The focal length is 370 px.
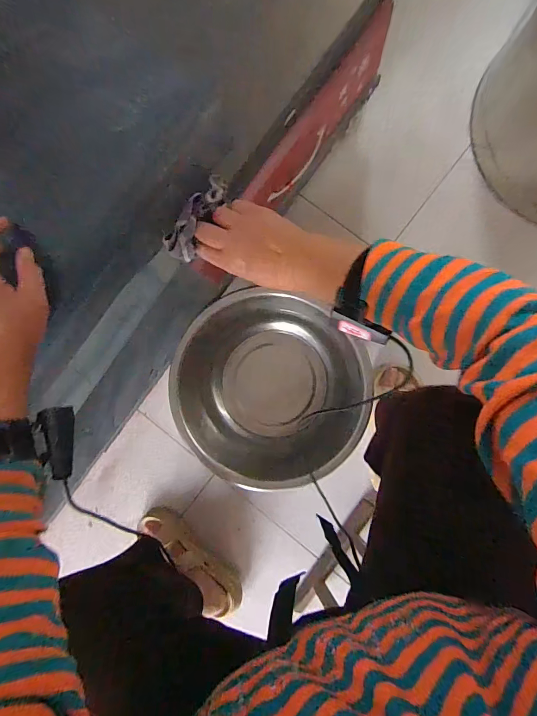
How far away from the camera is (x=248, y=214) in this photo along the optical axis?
0.390m

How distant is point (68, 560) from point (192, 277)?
533 millimetres

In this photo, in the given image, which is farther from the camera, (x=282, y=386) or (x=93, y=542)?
(x=282, y=386)

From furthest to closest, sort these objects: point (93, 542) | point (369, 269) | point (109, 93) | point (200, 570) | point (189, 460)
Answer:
point (189, 460) → point (200, 570) → point (93, 542) → point (109, 93) → point (369, 269)

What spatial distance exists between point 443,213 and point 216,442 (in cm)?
67.0

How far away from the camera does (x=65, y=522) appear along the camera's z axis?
638 millimetres

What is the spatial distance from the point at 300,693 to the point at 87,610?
1.484 feet

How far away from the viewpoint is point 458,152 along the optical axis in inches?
29.45

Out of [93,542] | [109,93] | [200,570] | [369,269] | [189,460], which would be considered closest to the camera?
[369,269]

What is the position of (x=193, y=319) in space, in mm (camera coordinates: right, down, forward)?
(-144, -74, 711)

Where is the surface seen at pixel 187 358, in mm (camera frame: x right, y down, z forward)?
(-158, 1, 722)

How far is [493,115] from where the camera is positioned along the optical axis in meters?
0.674

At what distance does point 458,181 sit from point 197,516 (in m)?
0.887

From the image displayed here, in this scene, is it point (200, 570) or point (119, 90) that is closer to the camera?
point (119, 90)

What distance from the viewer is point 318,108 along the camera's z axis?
0.567m

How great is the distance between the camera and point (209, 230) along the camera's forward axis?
40.9cm

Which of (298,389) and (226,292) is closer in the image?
(226,292)

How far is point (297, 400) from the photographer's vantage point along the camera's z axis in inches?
31.63

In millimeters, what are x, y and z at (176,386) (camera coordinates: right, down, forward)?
(-179, 56, 717)

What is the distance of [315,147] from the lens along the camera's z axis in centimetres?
62.3

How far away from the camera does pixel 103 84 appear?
0.560 metres

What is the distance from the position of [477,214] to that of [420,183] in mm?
133

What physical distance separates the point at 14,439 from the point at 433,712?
343 mm
